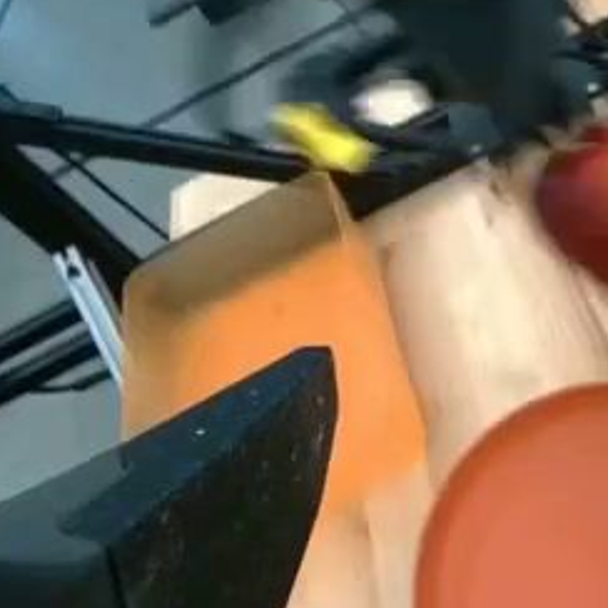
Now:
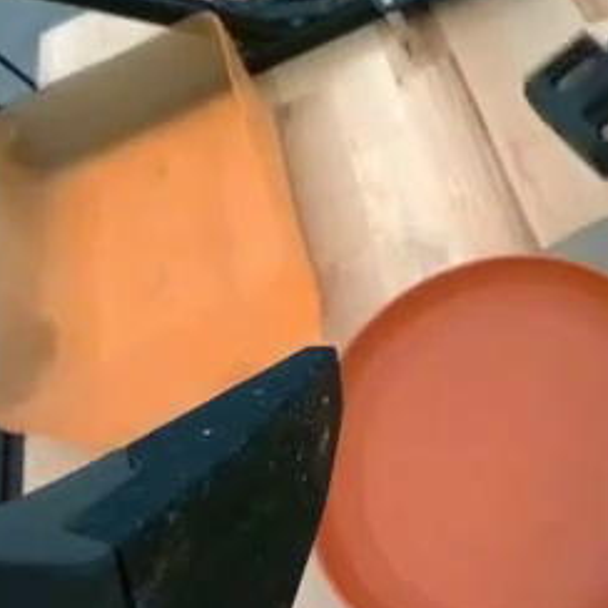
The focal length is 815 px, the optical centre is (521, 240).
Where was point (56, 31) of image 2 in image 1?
[184, 190]
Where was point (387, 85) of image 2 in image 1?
[478, 225]
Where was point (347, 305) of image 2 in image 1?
[449, 433]
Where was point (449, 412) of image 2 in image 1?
[547, 534]
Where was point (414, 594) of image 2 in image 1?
out of view
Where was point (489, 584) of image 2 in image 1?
out of view
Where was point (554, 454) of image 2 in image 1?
out of view
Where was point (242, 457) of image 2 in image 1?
on the gripper
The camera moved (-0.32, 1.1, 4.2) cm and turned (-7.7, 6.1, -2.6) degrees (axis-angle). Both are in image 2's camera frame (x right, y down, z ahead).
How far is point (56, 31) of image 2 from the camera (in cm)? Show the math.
In image 1: (184, 190)
Lens distortion: small
Corrected for the turn = (184, 190) rotated by (7.7, -6.1, 2.6) degrees = (75, 54)
Parallax in y = 54 - 31 = 23 px
Pixels from centre = 54 - 240 = -186 px
Depth = (focal length * move down - pixels from centre * move ahead) / parallax = (815 * 1.1 - (-186) * 4.2) / 23 = (896.5 - (-781.2)) / 23 = 1677.7 / 23 = 72.9 cm
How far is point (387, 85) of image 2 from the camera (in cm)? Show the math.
In image 1: (478, 225)
Lens distortion: small
Corrected for the turn = (478, 225) rotated by (7.7, -6.1, 2.6) degrees = (392, 110)
Parallax in y = 110 - 85 = 25 px
Pixels from centre = 110 - 240 = -130 px
Depth = (focal length * move down - pixels from centre * move ahead) / parallax = (815 * 1.1 - (-130) * 4.2) / 25 = (896.5 - (-546)) / 25 = 1442.5 / 25 = 57.7 cm
